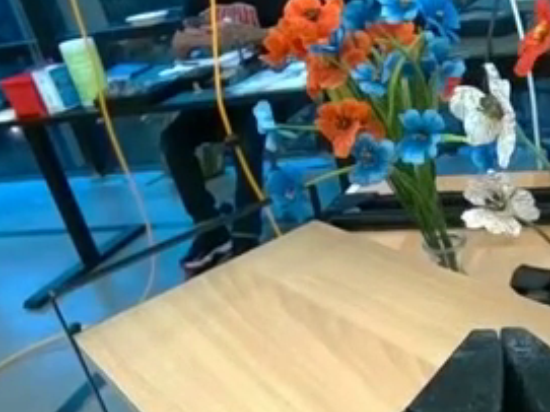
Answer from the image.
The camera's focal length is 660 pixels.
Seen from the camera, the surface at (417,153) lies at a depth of 0.40 meters.
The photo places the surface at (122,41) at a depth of 3.88 meters.
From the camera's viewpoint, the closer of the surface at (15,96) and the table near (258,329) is the table near (258,329).
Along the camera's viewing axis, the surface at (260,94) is 2.07 meters out.
